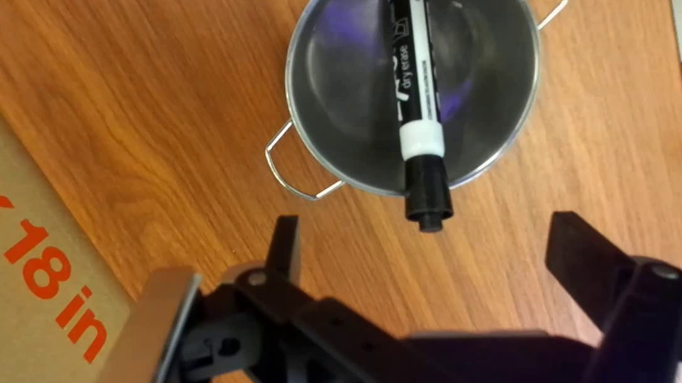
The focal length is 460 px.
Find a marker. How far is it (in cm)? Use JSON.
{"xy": [416, 64], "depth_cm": 19.2}
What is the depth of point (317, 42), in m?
0.235
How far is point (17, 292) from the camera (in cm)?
22.7
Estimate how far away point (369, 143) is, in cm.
24.8
